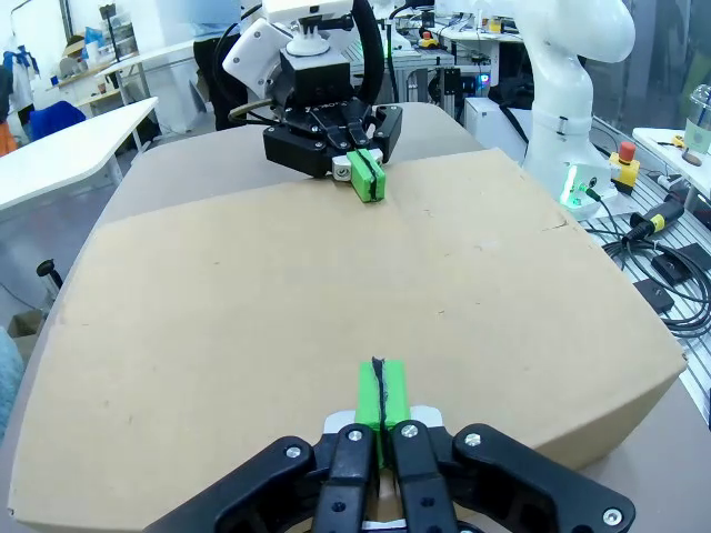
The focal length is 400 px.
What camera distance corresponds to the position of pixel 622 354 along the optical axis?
16.3cm

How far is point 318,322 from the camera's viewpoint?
199 mm

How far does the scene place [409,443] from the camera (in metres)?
0.095

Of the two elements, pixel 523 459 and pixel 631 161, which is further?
pixel 631 161

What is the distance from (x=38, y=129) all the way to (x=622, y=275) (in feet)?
12.021

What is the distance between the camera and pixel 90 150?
851 millimetres

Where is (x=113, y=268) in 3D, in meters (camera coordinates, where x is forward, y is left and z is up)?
(0.248, 0.168, 0.003)

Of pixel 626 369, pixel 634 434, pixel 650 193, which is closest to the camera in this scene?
pixel 626 369

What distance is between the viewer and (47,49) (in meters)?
3.156

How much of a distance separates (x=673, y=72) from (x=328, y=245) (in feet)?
11.318

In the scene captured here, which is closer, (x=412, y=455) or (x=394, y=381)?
(x=412, y=455)

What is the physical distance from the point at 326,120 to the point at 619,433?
31.2 centimetres

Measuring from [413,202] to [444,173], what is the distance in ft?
0.167

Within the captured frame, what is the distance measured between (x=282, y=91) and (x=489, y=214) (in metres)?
0.223

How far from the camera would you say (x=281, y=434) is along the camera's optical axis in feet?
0.499

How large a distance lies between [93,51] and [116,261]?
437.4 cm

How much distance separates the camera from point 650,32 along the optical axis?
212.3cm

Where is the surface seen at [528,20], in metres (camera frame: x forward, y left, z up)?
(0.545, -0.296, 0.426)

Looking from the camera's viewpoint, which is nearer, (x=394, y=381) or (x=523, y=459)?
(x=523, y=459)

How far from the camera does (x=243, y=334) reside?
0.196 metres

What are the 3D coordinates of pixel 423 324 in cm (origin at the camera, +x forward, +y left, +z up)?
(19.2, -3.4, -2.6)

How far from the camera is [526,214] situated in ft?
0.834

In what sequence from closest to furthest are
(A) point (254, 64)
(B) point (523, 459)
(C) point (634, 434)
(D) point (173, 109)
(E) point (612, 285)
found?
(B) point (523, 459) < (E) point (612, 285) < (C) point (634, 434) < (A) point (254, 64) < (D) point (173, 109)
